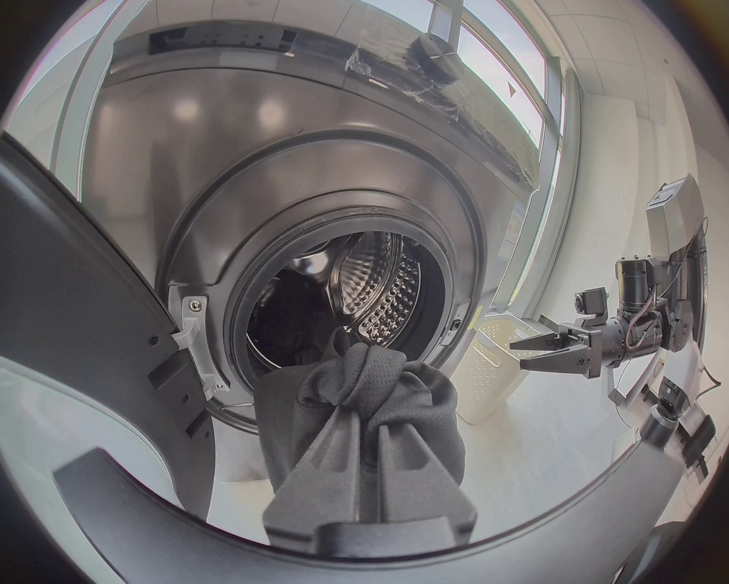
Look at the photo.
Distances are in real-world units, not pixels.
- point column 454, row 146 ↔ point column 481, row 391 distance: 0.698 m
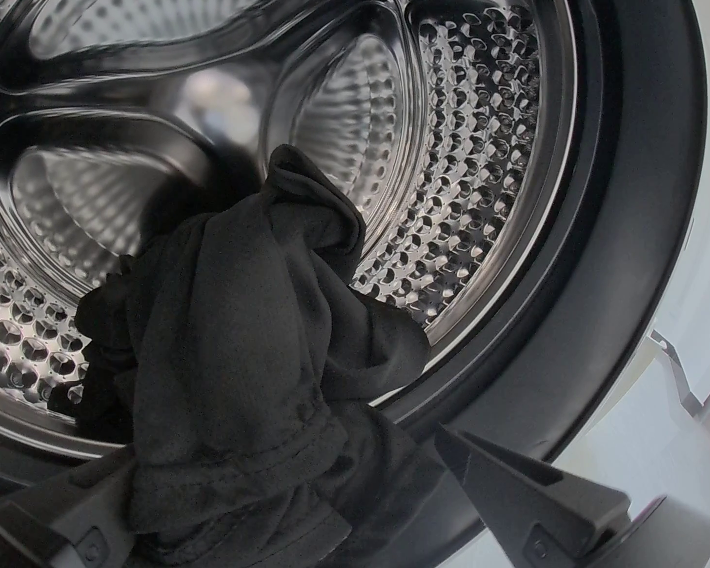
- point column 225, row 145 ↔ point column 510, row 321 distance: 0.248 m
